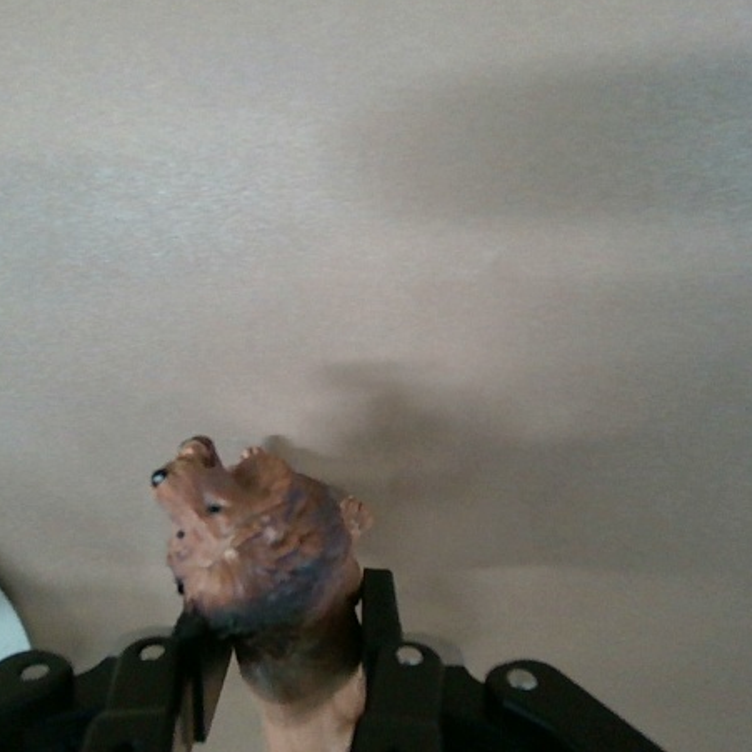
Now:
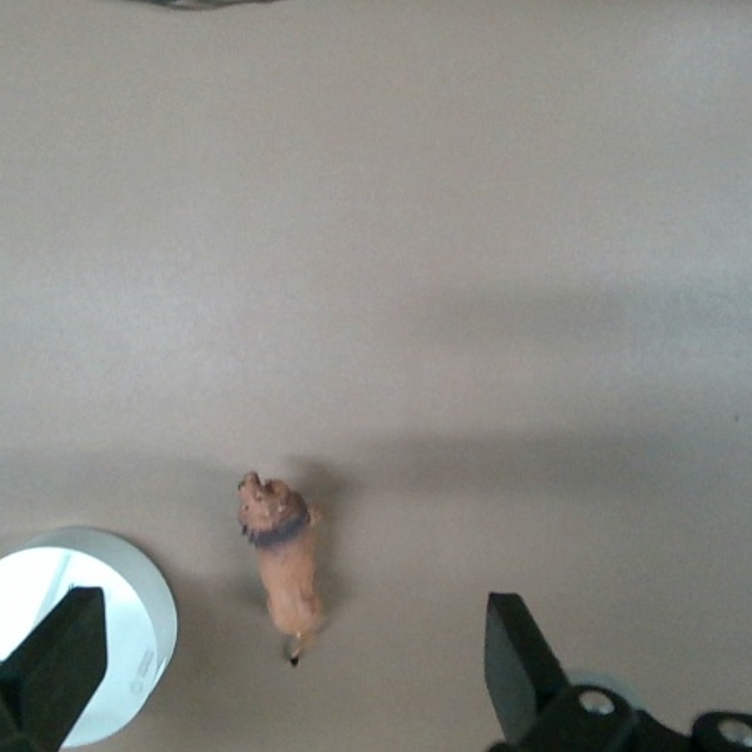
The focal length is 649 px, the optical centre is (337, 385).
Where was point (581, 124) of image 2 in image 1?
out of view
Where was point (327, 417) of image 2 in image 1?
[235, 291]
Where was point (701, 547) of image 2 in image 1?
out of view
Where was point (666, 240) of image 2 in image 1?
out of view
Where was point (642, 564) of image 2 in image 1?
out of view
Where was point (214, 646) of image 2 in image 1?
hidden
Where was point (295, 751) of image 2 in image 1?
out of view
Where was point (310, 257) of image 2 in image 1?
out of view
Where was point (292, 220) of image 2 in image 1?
out of view
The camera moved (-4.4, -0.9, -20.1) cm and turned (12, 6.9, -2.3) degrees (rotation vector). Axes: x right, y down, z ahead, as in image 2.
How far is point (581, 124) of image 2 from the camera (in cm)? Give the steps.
Match in image 1: out of view, so can't triangulate
Depth ≈ 35.4 cm
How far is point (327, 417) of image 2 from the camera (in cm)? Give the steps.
Match in image 1: (235, 291)
Lens distortion: small
Corrected for the turn = (235, 291) rotated by (-12, -6.9, 2.3) degrees = (155, 421)
Parallax in x = 155 − 327 = -172 px
Pixels from centre = 155 − 337 = -182 px
Depth = (focal length × move right − pixels from centre × move ahead) / parallax = (649 × (-4.4) − (-182) × (-20.1)) / (-172) = (-2855.6 − 3658.2) / (-172) = -6513.8 / (-172) = 37.9 cm
